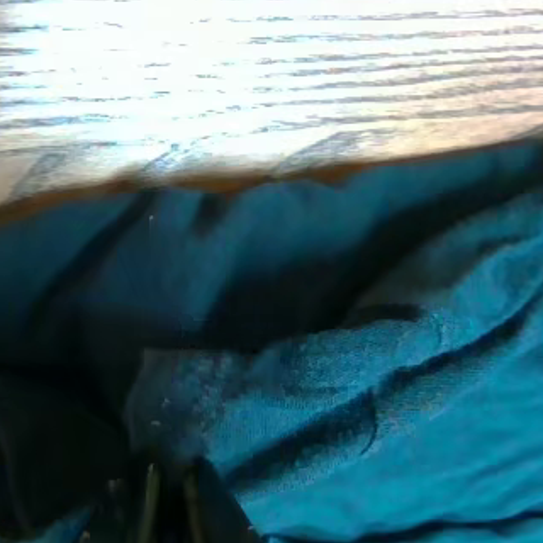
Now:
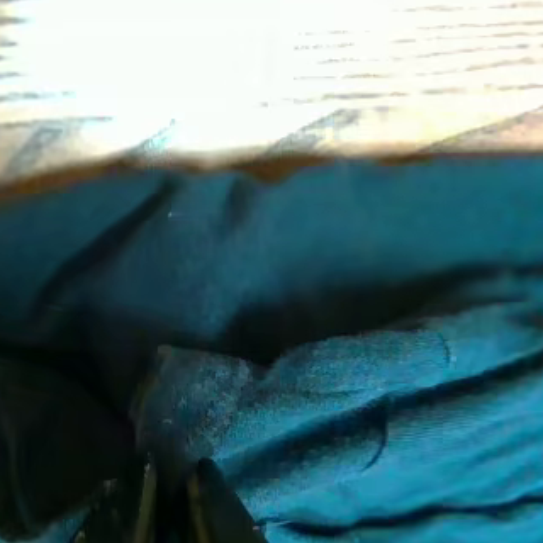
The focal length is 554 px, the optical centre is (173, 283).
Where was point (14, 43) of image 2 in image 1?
[21, 72]
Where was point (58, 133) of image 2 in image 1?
[63, 158]
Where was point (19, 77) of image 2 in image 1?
[26, 105]
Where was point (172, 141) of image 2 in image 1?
[174, 165]
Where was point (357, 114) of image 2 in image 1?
[355, 137]
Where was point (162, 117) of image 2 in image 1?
[164, 142]
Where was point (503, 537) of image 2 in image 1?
out of view
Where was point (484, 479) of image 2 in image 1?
[485, 493]
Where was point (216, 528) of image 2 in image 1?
on the gripper
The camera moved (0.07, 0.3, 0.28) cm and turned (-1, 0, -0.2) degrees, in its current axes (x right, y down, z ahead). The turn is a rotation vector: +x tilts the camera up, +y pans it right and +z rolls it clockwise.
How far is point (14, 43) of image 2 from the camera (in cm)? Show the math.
Match in image 1: (21, 72)
Lens distortion: small
With the camera's turn undone = (21, 72) rotated by (1, 0, 0.2) degrees = (21, 60)
Parallax in y = 60 - 43 = 17 px
Pixels from centre = 60 - 283 = -223 px
Depth = (focal length × move down - pixels from centre × move ahead) / parallax = (554 × 0.3 - (-223) × 0.28) / 17 = (166.2 - (-62.44)) / 17 = 228.64 / 17 = 13.4 cm
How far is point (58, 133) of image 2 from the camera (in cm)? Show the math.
Match in image 1: (63, 158)
Lens distortion: small
With the camera's turn undone = (63, 158) rotated by (1, 0, 0.2) degrees = (63, 147)
Parallax in y = 147 - 133 = 14 px
Pixels from centre = 147 - 283 = -136 px
Depth = (focal length × move down - pixels from centre × move ahead) / parallax = (554 × 0.3 - (-136) × 0.28) / 14 = (166.2 - (-38.08)) / 14 = 204.28 / 14 = 14.6 cm
